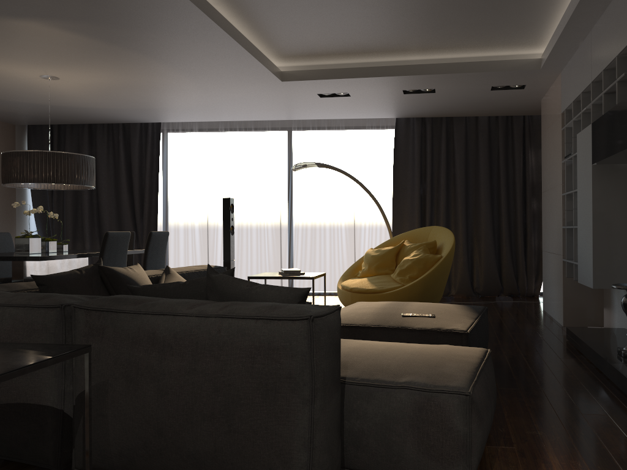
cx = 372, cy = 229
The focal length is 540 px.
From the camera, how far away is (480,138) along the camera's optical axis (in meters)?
7.43

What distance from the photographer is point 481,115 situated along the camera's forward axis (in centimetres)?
730

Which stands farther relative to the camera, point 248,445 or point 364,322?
point 364,322

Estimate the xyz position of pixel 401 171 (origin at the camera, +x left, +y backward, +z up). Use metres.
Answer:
(-0.40, -7.56, 0.81)

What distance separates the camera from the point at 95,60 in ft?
15.9

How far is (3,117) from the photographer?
23.7ft

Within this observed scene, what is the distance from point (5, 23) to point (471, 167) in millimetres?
5497

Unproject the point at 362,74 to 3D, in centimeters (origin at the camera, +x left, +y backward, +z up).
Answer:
(11, -544, 156)

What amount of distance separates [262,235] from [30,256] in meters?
3.64

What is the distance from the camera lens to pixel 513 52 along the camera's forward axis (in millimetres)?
5273

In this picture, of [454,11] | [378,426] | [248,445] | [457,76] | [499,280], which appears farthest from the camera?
[499,280]

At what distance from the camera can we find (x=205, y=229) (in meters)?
8.02

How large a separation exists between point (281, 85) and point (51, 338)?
161 inches

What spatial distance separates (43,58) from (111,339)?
3.87 metres

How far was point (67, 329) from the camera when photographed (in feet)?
7.04

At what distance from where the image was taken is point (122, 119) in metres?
7.39

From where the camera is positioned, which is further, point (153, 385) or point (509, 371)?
point (509, 371)

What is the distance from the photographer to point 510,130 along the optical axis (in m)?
7.49

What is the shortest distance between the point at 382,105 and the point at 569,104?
242 centimetres

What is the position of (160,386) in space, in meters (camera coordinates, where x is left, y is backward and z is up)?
(0.76, -1.92, -0.56)

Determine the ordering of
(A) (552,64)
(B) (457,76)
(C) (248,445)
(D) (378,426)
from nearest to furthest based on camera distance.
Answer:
(C) (248,445), (D) (378,426), (A) (552,64), (B) (457,76)

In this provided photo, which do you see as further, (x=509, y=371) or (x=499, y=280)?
(x=499, y=280)

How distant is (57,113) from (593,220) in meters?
6.60
